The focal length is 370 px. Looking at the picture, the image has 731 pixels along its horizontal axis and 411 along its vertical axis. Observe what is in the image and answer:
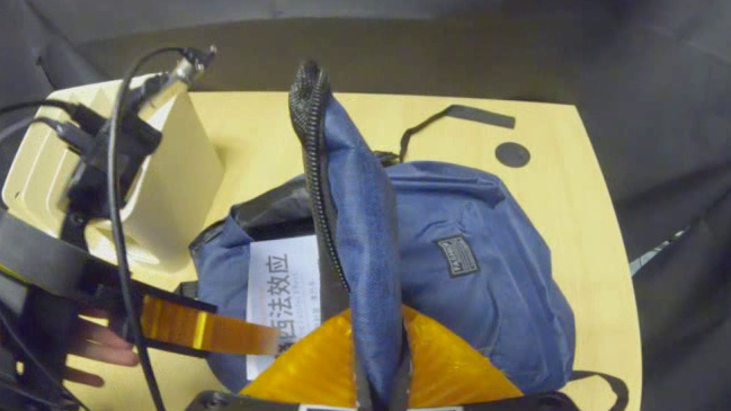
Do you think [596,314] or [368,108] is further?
[368,108]

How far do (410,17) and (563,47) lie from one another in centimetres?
25.6

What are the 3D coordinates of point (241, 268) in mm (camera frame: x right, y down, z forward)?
(-144, 84, 411)

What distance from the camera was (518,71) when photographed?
1.834 feet

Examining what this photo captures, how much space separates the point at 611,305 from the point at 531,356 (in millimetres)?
177

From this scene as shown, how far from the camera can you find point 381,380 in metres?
0.10

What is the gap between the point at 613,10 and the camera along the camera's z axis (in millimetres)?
395

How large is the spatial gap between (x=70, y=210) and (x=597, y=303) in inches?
20.58

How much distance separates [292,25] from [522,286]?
22.16 inches

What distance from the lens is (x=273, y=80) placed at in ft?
2.27

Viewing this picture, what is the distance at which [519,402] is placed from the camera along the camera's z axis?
0.07 m

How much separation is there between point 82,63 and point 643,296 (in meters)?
1.56

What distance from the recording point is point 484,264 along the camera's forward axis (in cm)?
36.9

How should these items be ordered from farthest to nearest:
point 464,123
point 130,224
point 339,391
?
point 464,123
point 130,224
point 339,391

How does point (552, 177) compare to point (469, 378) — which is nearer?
point (469, 378)

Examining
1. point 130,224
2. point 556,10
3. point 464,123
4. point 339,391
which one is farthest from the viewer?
point 464,123

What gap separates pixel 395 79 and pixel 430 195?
31.5cm

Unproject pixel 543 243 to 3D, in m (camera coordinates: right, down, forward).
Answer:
(0.193, 0.049, 0.371)

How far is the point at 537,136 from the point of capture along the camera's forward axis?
0.56 metres

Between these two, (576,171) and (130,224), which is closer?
(130,224)

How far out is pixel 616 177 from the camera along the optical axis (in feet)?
2.16

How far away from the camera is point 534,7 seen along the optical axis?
1.436 feet

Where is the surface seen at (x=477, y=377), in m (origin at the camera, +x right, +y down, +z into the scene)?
(0.031, 0.056, 0.092)
